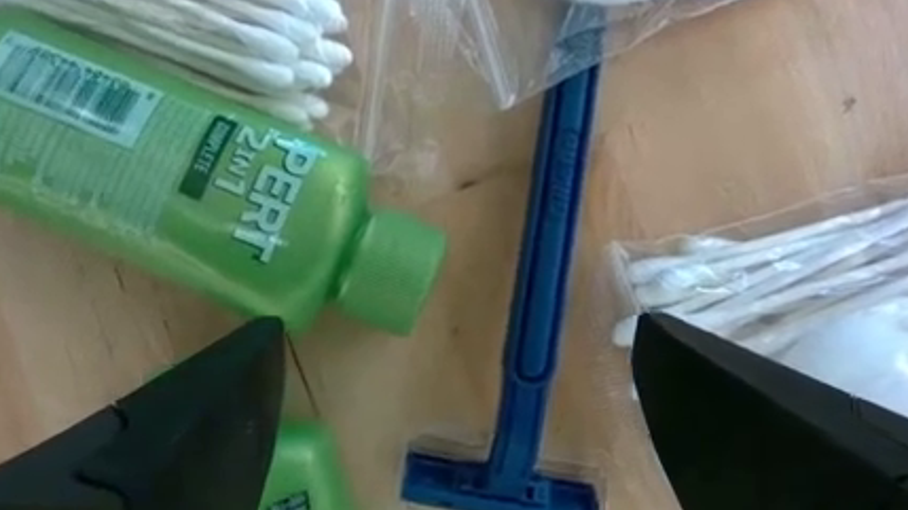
With 10 millimeters more along my pointing direction, would I still be short of the blue razor at (530,345)?
Yes.
Where's the blue razor at (530,345) relative to the claw, left or right?
Right.
